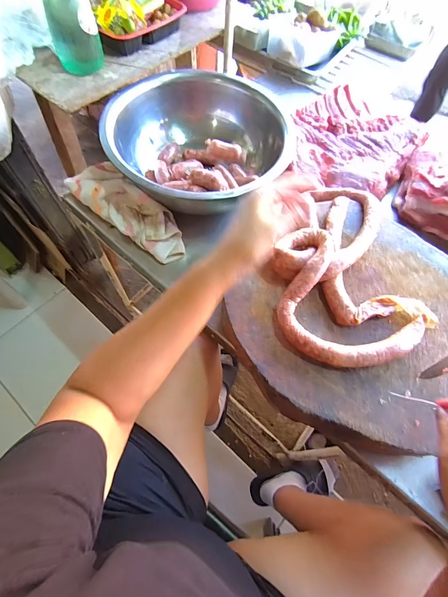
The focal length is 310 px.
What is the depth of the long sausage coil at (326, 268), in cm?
50.4
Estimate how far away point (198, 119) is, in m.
0.595
